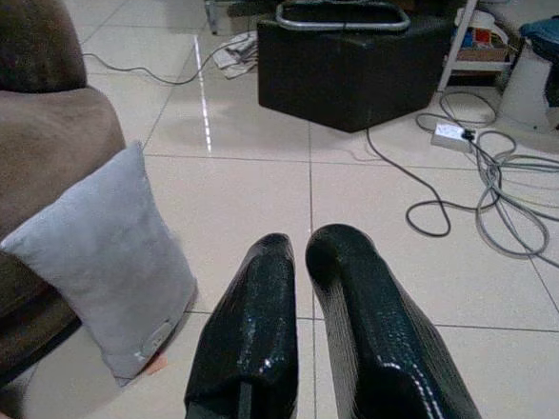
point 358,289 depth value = 0.071 m
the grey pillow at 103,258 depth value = 0.610 m
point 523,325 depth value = 0.862 m
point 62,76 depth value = 0.830 m
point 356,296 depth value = 0.070 m
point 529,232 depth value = 1.053 m
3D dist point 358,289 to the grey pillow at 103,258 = 0.614 m
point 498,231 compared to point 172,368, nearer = point 172,368
